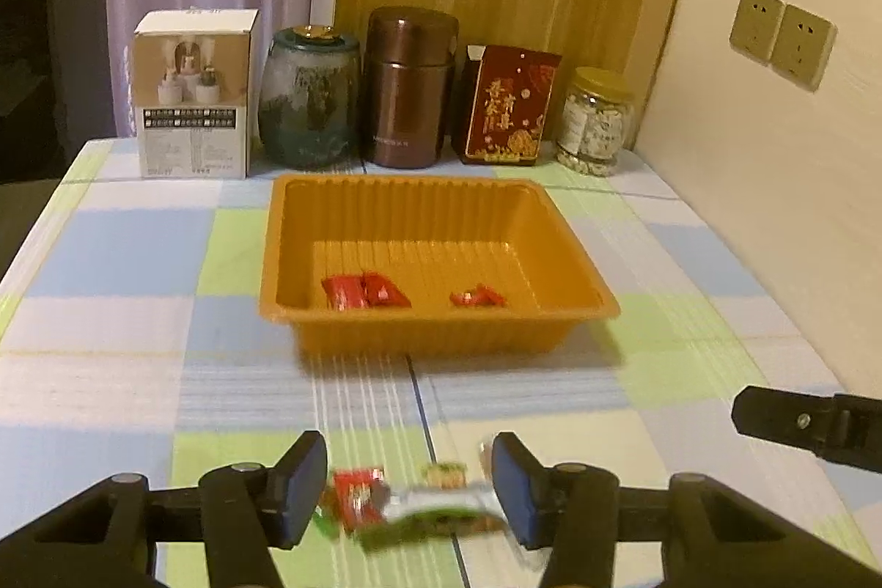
The estimated width of the orange tray is 27 cm.
As far as I can tell, the orange tray is 56 cm from the camera.
The brown canister @ [411, 46] and the orange tray @ [440, 237] are 24 cm apart.
